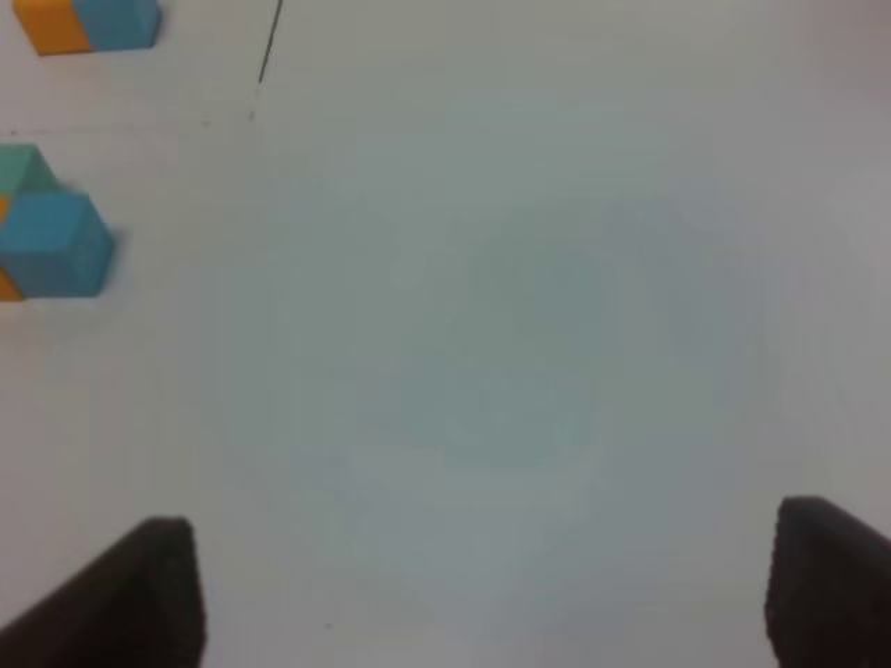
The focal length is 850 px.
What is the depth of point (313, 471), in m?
0.385
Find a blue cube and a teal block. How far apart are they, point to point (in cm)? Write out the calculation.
Blue cube: at (57, 244), depth ≈ 43.2 cm
Teal block: at (25, 173), depth ≈ 46.6 cm
Difference in the image plane ≈ 5.3 cm
Depth difference = 46.6 - 43.2 = 3.4 cm
Straight-line distance = √(difference in the image plane² + depth difference²) = √(5.3² + 3.4²) = 6.3 cm
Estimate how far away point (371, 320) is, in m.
0.434
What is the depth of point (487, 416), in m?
0.398
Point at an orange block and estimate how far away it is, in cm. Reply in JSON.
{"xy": [50, 21], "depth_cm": 56.2}
